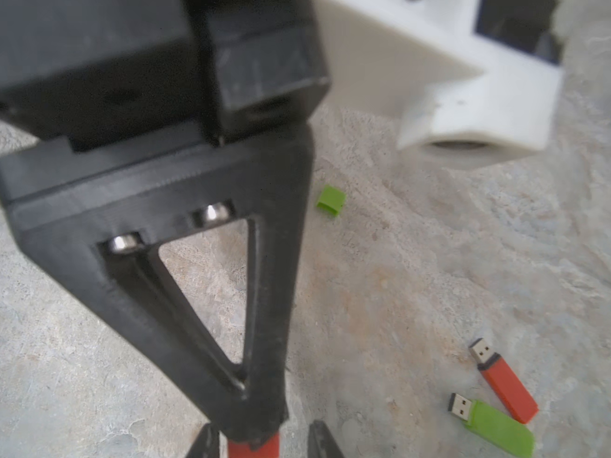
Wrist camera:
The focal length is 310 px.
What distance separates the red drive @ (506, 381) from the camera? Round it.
about 23 cm
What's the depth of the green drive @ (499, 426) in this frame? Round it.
about 21 cm
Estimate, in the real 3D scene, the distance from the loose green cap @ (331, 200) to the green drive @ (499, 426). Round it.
about 18 cm
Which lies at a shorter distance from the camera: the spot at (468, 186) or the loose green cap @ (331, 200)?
the loose green cap @ (331, 200)
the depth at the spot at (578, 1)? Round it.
about 43 cm
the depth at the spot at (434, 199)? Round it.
about 28 cm
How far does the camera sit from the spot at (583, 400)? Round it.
about 25 cm
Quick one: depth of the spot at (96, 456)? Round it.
about 15 cm
